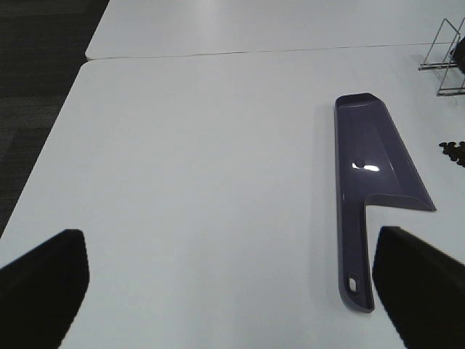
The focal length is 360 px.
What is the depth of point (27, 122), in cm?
165.8
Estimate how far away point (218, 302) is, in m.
0.36
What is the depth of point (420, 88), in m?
0.57
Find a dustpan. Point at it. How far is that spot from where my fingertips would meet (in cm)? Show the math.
Where the fingertips would meet: pixel (230, 252), depth ≈ 12.1 cm
Dustpan: pixel (370, 155), depth ≈ 47.5 cm
Ahead = object depth - fingertip depth = 47.5 - 12.1 = 35.4 cm
Right of the fingertips ≈ 18.4 cm
Down from the fingertips ≈ -3.5 cm
Distance = √(ahead² + right² + down²) = √(35.4² + 18.4² + (-3.5)²) = 40.0 cm
